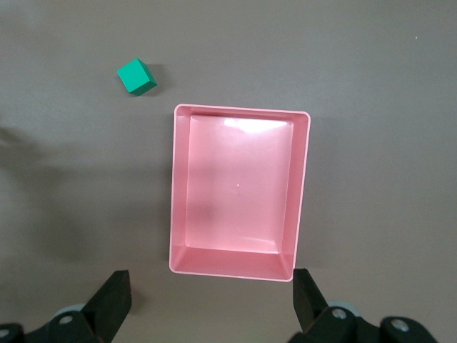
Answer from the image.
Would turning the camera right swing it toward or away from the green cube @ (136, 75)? Away from
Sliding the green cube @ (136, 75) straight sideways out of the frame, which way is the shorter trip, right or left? Left
